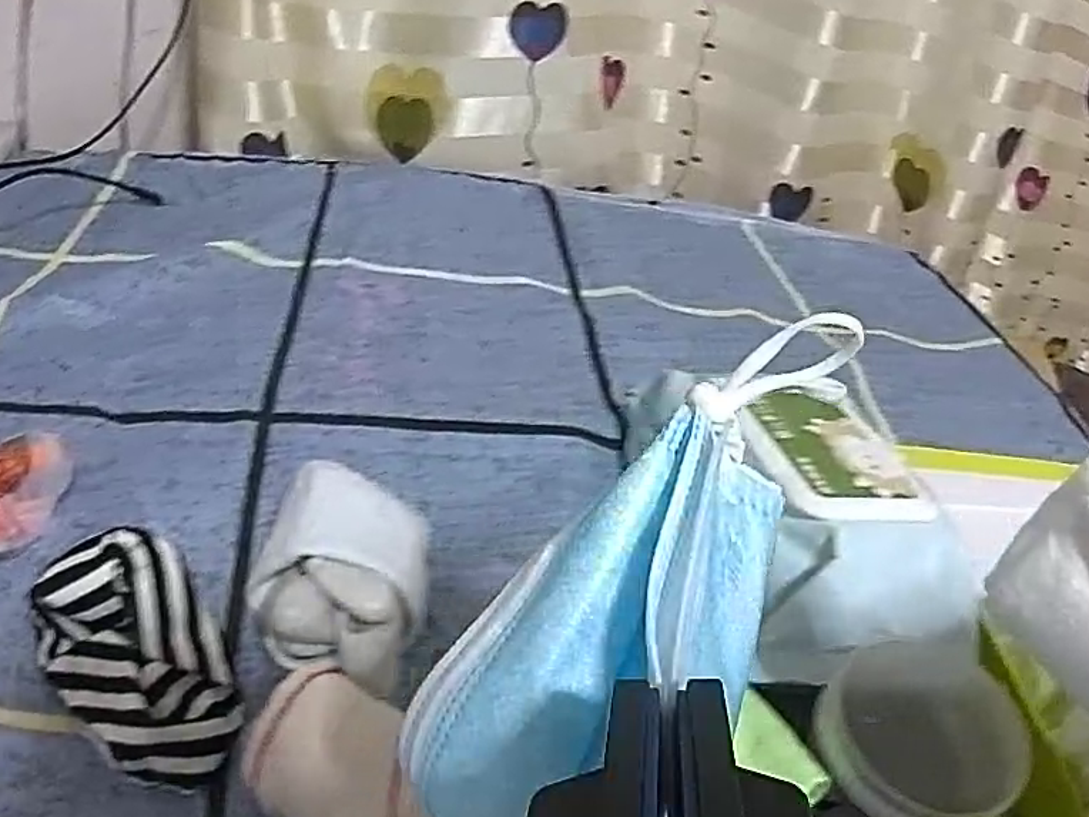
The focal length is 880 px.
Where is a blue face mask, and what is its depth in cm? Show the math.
Position in the image: (649, 585)
Endpoints: (584, 515), (749, 670)
Apparent span = √((749 - 584)² + (670 - 515)²) = 226 px
True span ≈ 3.8 cm
Depth = focal length · true span / apparent span = 880 · 3.8 / 226 = 14.8 cm
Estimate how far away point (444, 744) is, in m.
0.135
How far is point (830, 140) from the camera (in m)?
0.738
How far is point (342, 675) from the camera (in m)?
0.234
